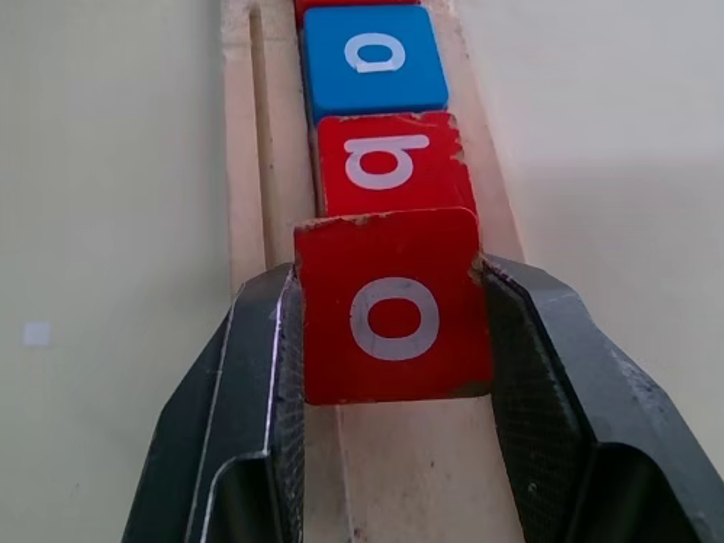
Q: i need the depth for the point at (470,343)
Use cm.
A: 9.4
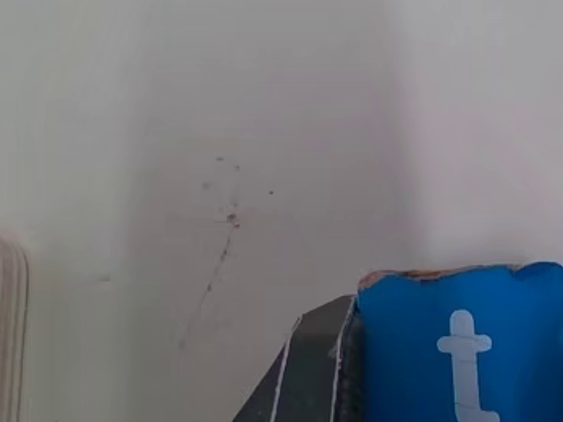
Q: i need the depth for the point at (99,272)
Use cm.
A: 12.2
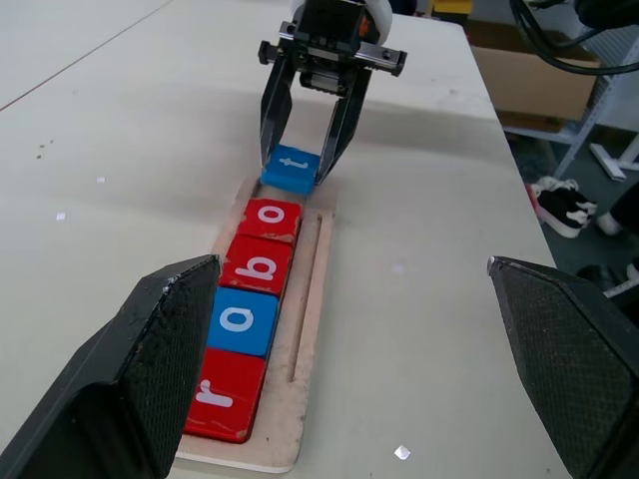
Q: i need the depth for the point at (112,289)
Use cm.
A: 19.0
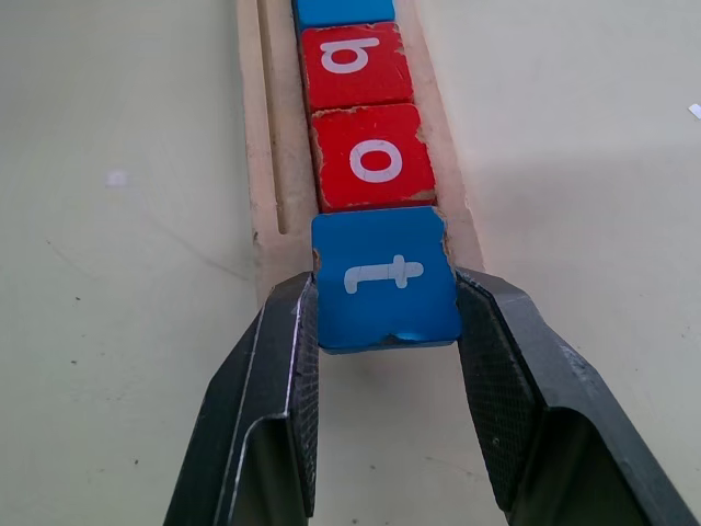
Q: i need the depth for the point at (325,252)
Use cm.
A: 10.1
